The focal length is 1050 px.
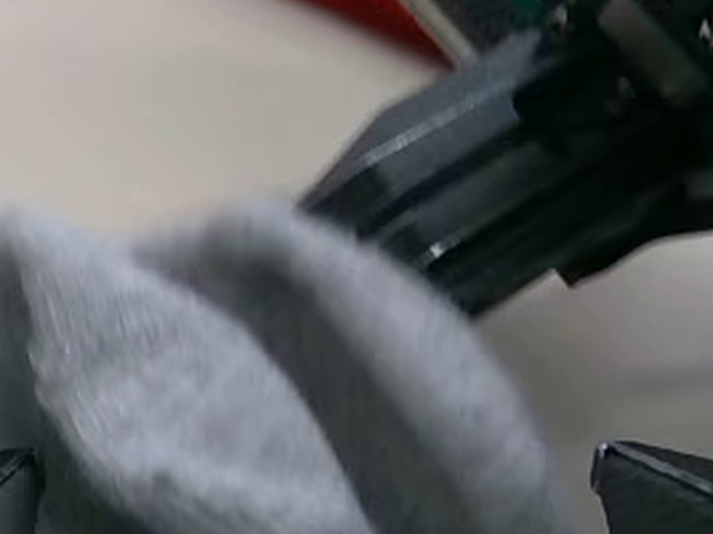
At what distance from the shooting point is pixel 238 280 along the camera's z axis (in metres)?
0.10

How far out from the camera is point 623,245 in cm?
16.8

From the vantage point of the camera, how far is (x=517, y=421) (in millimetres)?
106

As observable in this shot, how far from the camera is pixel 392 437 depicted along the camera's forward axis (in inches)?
4.06

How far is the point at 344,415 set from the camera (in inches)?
4.11

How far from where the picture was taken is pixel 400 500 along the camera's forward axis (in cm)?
10.5

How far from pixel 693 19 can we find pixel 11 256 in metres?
0.10

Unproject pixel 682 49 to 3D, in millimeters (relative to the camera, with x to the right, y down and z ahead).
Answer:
(43, -29, 152)

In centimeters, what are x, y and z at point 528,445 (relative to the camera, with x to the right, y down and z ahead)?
(1.7, 1.8, 10.6)

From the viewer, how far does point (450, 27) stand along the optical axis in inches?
7.42

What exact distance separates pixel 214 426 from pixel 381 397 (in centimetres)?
1.8

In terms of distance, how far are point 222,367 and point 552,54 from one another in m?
0.09

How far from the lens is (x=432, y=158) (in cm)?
14.6

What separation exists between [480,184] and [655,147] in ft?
0.09

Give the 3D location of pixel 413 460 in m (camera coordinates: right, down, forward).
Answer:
(0.005, 0.019, 0.103)

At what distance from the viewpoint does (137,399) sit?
0.295 feet

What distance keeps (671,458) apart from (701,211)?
0.262 feet
